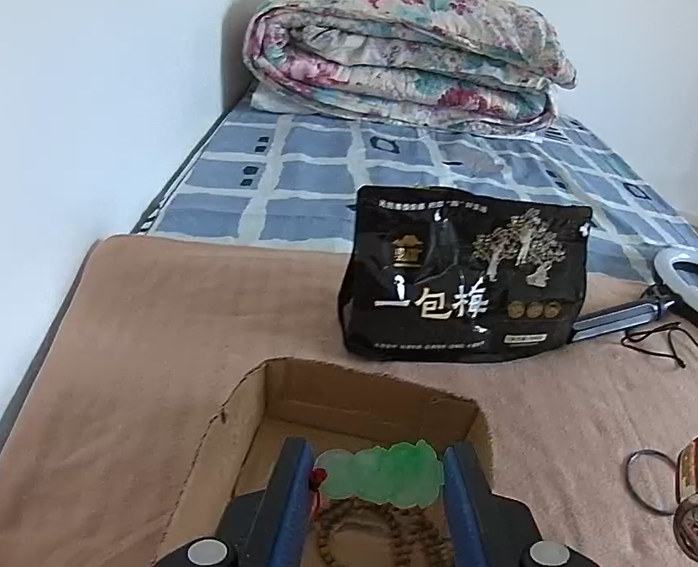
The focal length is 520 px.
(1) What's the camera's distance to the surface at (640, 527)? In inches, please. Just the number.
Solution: 13.0
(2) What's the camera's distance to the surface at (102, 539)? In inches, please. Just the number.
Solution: 11.1
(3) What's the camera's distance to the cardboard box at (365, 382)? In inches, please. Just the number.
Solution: 14.3
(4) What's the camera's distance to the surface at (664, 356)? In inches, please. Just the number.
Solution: 20.0
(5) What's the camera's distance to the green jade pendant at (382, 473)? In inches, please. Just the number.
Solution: 4.5
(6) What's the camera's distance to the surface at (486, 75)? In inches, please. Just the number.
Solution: 41.8
